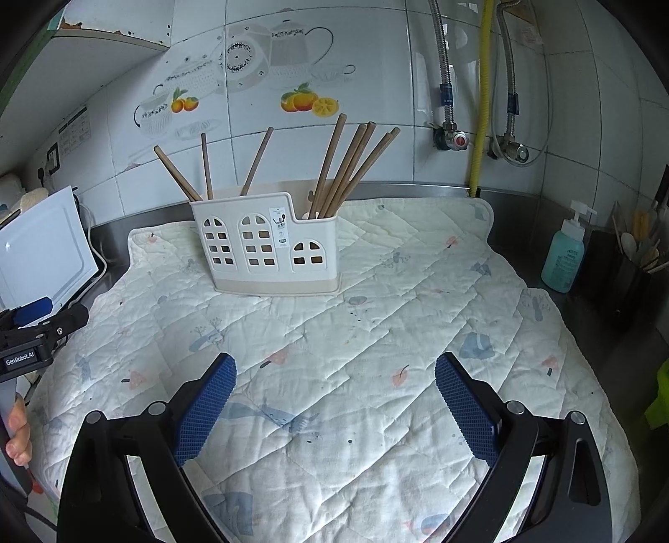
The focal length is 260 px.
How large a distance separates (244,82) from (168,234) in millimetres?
338

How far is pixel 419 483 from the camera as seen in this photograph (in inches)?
5.48

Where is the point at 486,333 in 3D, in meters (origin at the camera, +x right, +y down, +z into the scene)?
(0.179, 0.057, 0.259)

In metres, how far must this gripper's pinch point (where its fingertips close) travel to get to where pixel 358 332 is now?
0.158

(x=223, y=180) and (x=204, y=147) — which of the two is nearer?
(x=204, y=147)

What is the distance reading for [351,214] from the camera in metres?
0.443

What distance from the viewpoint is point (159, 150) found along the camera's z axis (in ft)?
0.782

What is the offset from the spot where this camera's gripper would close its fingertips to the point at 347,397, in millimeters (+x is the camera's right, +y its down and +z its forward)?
(12, 65, 86)

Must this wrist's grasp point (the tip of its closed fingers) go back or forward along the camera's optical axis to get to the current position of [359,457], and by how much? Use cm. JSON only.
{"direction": "forward", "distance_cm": 3.6}

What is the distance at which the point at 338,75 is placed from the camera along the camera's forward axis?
333mm

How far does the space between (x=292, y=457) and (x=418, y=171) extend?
0.473 metres

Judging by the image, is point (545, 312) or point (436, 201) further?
point (436, 201)

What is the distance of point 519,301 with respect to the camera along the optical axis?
11.64 inches

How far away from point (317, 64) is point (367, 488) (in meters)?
0.556

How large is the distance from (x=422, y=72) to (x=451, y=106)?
8.5cm

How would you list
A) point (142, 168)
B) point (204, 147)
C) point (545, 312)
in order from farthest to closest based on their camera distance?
point (142, 168) → point (204, 147) → point (545, 312)

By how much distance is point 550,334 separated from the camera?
238mm

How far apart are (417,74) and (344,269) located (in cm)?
37.9

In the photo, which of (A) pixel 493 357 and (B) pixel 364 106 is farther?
(B) pixel 364 106

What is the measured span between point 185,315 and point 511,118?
637mm

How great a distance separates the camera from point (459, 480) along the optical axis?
0.135 meters

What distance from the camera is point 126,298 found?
1.175ft

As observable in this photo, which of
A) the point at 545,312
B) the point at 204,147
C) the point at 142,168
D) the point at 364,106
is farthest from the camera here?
the point at 142,168

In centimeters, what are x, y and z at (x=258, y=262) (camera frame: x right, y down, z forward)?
(-9.8, -2.8, 32.8)

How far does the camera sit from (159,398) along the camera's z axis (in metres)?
0.204

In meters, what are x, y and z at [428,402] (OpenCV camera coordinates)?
(0.084, 0.105, 0.200)

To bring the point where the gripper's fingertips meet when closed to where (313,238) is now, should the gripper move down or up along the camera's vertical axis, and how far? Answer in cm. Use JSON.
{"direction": "up", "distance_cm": 9.1}
